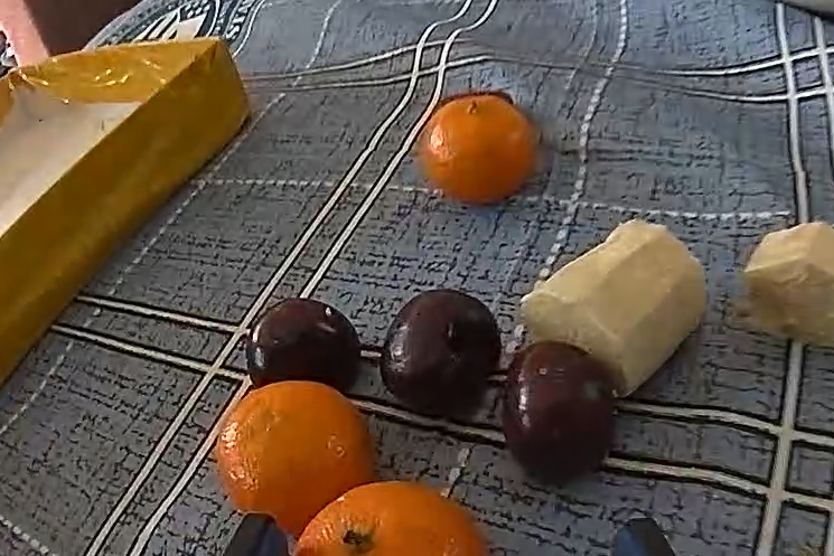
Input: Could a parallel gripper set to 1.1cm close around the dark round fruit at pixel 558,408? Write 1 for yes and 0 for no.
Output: 0
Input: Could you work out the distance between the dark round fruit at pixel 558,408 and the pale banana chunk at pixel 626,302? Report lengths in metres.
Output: ~0.028m
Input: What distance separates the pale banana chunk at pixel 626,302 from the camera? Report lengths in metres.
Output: ~0.142m
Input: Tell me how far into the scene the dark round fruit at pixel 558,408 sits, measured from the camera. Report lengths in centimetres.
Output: ~13.4cm
